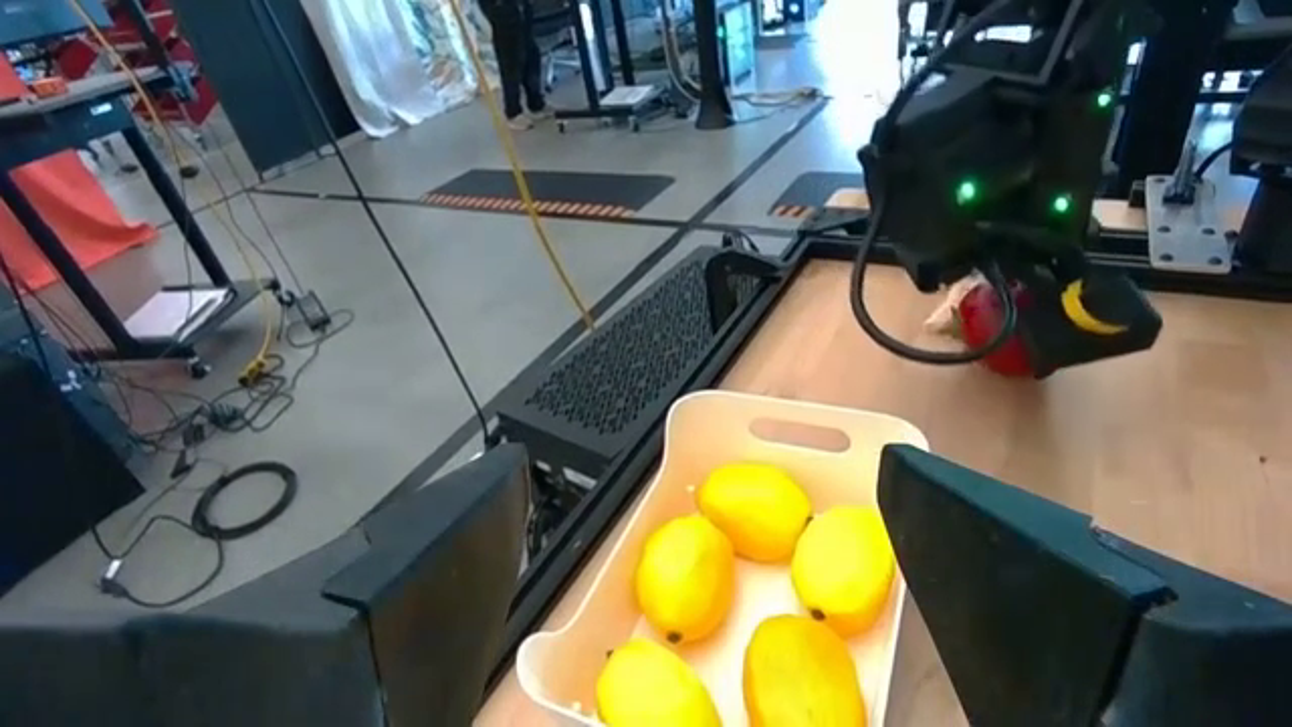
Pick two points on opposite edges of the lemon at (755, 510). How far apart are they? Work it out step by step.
Actual size ≈ 4.8 cm
Endpoints: (727, 535), (792, 478)
Size in pixels = √((792 − 727)² + (535 − 478)²) = 86 px
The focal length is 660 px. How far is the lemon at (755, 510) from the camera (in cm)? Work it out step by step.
Distance = focal length × actual size ÷ size in pixels = 660 × 4.8 ÷ 86 = 36.8 cm
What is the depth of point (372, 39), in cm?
474.3
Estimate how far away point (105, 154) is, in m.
3.716
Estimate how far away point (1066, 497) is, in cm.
37.7
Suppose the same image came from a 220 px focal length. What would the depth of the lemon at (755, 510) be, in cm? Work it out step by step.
Distance = focal length × actual size ÷ size in pixels = 220 × 4.8 ÷ 86 = 12.3 cm
